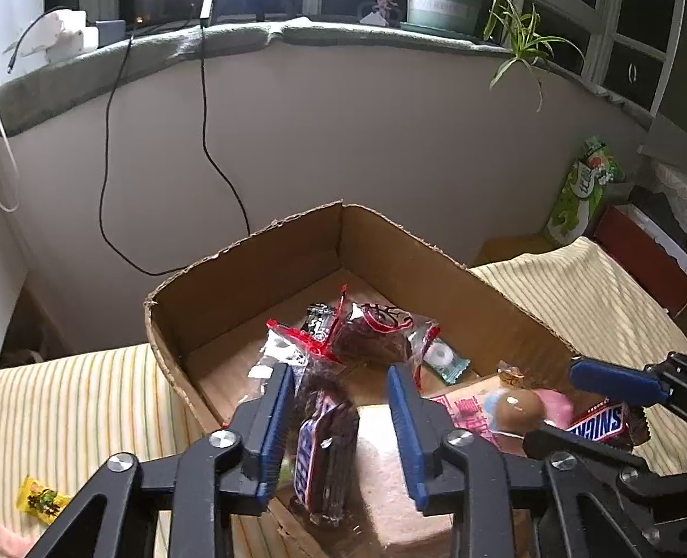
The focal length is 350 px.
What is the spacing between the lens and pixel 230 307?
231 mm

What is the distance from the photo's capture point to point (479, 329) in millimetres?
219

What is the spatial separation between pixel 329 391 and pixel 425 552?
3.67 inches

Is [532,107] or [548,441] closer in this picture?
[548,441]

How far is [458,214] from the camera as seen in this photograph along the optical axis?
2.284 feet

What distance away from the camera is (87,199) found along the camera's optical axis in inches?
15.61

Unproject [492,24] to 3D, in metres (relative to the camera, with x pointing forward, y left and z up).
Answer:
(0.378, -0.221, 0.378)

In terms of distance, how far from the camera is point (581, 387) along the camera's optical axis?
14.7cm

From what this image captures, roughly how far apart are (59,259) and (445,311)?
0.578 metres

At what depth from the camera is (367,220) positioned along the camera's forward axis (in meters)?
0.256

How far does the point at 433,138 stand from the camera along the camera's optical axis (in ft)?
1.808

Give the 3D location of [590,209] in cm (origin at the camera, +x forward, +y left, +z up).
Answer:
(67.8, -60.2, 17.2)

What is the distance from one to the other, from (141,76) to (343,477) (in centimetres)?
47.5

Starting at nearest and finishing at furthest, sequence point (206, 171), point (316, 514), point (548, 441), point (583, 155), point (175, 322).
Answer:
point (548, 441), point (316, 514), point (175, 322), point (206, 171), point (583, 155)

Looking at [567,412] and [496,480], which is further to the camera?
[567,412]

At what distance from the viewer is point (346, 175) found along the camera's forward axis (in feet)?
1.799

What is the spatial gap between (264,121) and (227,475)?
46.5 centimetres

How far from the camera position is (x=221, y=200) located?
498mm

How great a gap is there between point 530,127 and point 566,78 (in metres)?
0.150

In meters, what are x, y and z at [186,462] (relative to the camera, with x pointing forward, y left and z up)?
(0.067, 0.037, -0.043)

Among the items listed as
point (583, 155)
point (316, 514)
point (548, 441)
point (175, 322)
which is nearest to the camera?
point (548, 441)

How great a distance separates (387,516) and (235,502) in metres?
0.095

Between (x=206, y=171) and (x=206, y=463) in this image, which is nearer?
(x=206, y=463)
